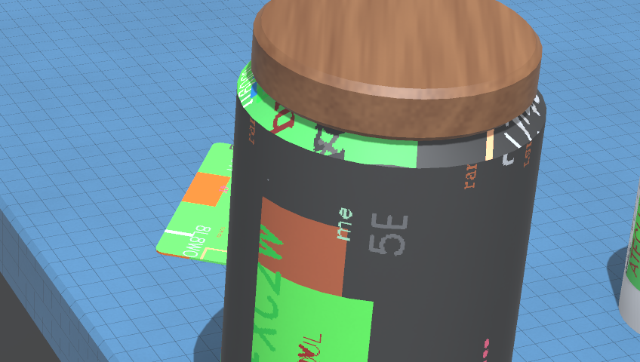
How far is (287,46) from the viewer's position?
529mm

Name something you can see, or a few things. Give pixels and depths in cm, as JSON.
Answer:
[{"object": "jar", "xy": [382, 182], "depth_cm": 51.9}]

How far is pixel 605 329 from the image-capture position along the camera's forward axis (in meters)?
0.669

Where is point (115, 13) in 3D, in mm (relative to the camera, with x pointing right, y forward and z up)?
(-87, 865, 72)

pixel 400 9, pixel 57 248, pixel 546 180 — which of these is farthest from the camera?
pixel 546 180

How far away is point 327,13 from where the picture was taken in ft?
1.805

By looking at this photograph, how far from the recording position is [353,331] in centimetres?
54.1

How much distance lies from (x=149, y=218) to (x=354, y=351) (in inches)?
7.26

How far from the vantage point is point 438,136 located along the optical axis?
51.8cm

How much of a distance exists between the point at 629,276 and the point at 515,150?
0.152m

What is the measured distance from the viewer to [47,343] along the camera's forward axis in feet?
3.526

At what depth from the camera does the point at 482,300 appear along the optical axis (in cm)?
54.8

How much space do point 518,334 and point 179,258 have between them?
118 millimetres

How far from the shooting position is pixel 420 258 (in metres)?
0.531

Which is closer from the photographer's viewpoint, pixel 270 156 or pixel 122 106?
pixel 270 156

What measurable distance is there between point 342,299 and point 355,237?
0.78 inches

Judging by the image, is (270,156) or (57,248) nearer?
(270,156)

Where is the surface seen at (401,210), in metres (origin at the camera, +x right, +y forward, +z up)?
(0.021, 0.523, -0.008)
